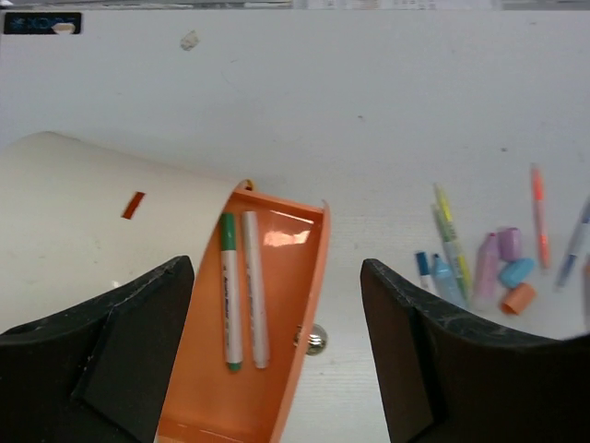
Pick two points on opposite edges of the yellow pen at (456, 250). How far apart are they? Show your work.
Actual span ~ 15.4 cm
Edge pixels: (439, 186), (469, 298)
Span in the image = sqrt((469 - 439)**2 + (298 - 186)**2) = 116 px
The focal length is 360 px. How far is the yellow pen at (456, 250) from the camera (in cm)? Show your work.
Depth = focal length * actual span / span in the image = 360 * 15.4 / 116 = 47.8 cm
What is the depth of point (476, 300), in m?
0.469
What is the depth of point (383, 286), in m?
0.113
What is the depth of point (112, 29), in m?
0.511
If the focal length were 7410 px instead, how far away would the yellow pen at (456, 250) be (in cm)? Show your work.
Depth = focal length * actual span / span in the image = 7410 * 15.4 / 116 = 983.7 cm
